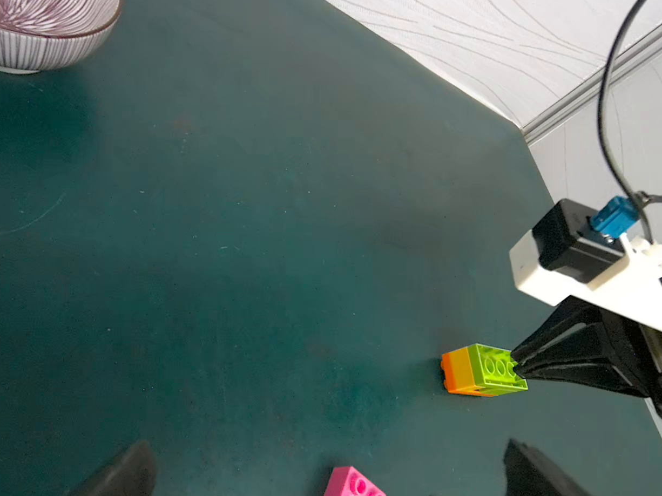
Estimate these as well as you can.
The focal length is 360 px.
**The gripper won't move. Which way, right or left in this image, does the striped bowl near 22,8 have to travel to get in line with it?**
Right

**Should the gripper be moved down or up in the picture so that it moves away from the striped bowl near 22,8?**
Down

